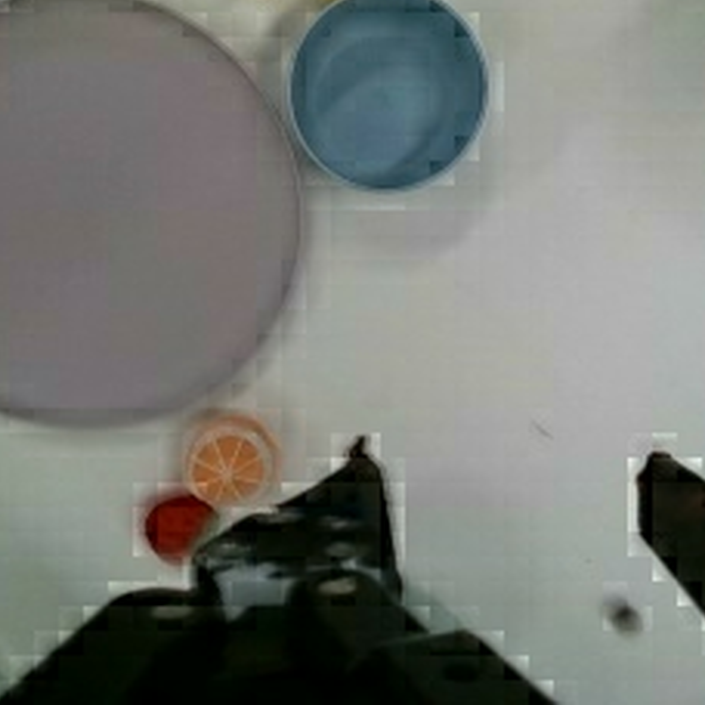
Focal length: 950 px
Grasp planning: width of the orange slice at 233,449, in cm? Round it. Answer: Approximately 5 cm
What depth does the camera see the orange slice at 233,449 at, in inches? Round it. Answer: Approximately 20 in
